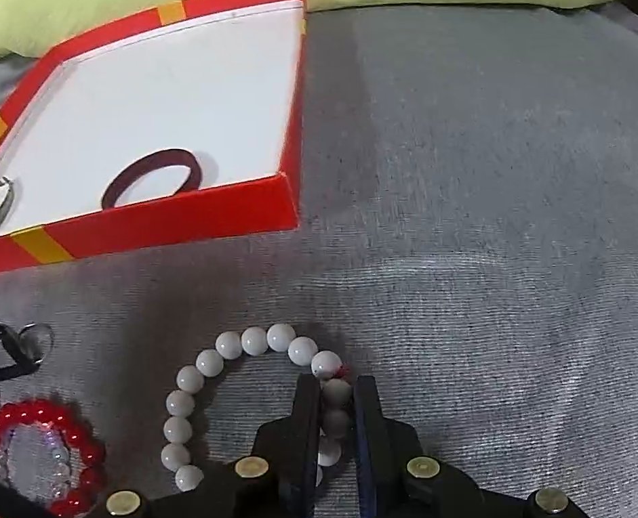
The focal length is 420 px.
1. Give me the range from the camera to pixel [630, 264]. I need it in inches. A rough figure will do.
6 inches
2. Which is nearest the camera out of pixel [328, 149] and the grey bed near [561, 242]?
the grey bed near [561, 242]
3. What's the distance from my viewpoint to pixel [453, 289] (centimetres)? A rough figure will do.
15 centimetres
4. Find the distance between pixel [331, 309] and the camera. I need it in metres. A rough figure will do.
0.15 metres
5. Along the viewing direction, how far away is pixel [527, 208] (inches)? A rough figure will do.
7 inches
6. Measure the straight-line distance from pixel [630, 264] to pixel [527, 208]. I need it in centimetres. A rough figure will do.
6 centimetres
